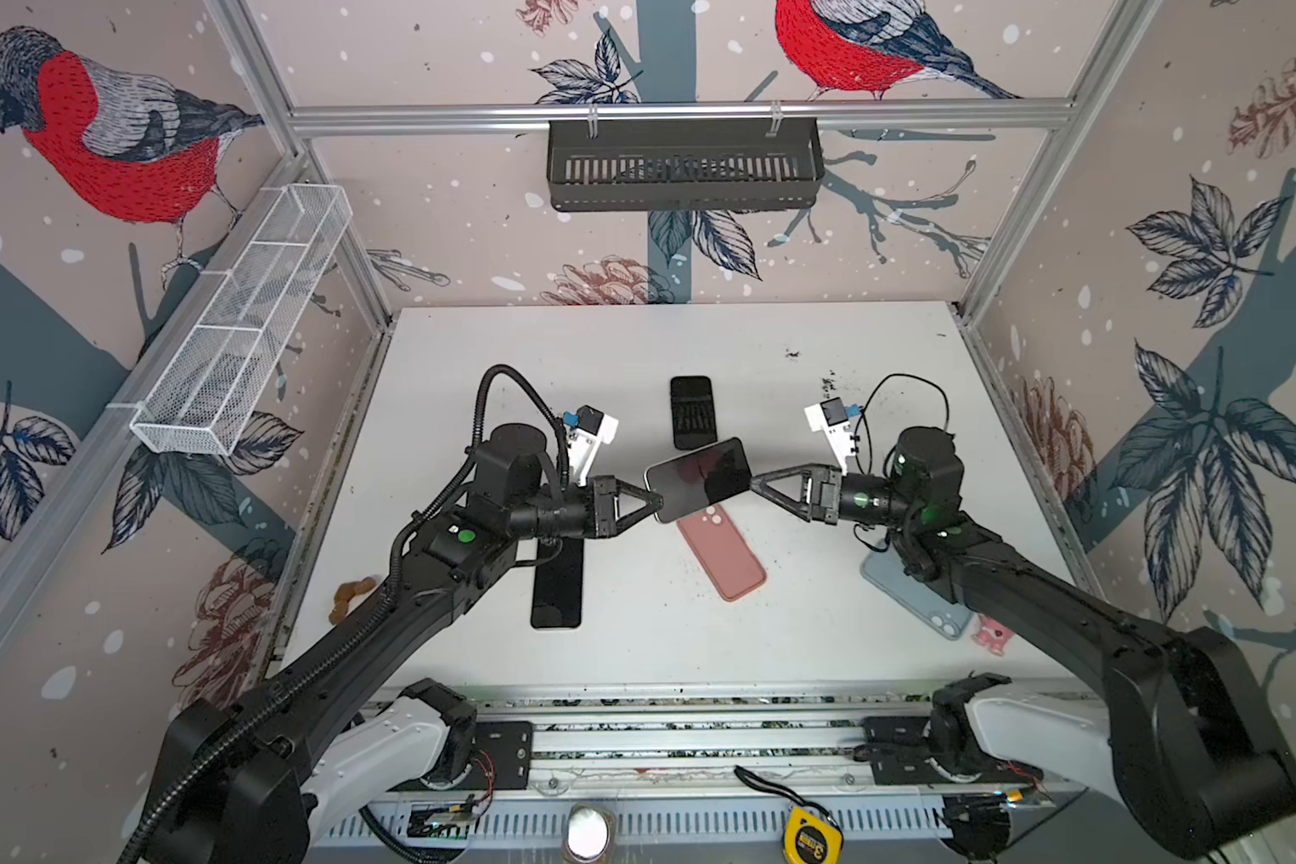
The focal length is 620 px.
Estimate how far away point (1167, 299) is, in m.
0.777
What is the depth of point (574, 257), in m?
1.183
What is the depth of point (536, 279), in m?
1.222
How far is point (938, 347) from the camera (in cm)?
118.1
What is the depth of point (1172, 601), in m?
0.794
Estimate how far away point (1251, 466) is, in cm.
67.5
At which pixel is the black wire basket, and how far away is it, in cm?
(594, 162), 95.8 cm
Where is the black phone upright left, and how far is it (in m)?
(564, 612), 0.857 m
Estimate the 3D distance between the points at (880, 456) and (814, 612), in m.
0.291
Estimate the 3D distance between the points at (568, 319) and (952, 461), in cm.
80.8
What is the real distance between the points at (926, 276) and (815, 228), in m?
0.259
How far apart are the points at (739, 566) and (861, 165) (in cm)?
68.2
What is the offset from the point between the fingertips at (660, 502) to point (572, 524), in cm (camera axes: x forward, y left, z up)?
-7.2, 9.6, -0.8
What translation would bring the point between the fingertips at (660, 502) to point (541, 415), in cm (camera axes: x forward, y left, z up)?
-2.3, 13.8, 10.6
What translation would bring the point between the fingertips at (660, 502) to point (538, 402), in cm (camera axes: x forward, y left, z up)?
-2.5, 14.0, 12.1
